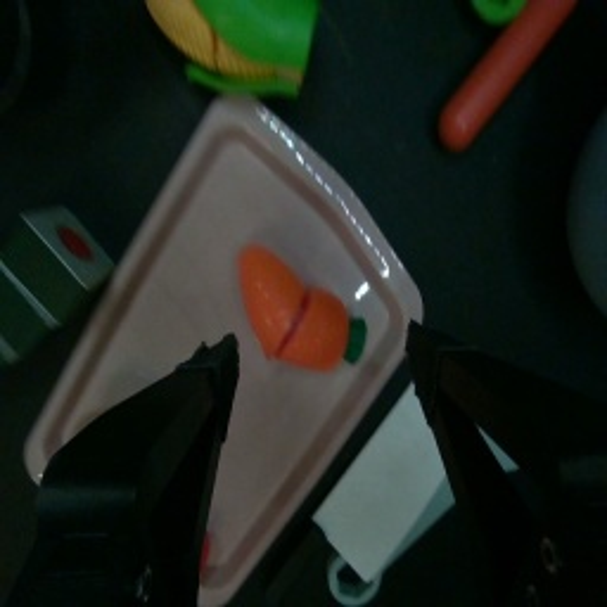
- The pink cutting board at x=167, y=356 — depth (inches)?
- Around 8 in
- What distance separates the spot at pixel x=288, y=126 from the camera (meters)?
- Around 0.19 m
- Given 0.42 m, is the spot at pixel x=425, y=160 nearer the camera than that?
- Yes
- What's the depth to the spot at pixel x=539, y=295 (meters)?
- Around 0.22 m
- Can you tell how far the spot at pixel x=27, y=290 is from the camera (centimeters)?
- Around 17 cm
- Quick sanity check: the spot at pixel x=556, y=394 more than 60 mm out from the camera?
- Yes
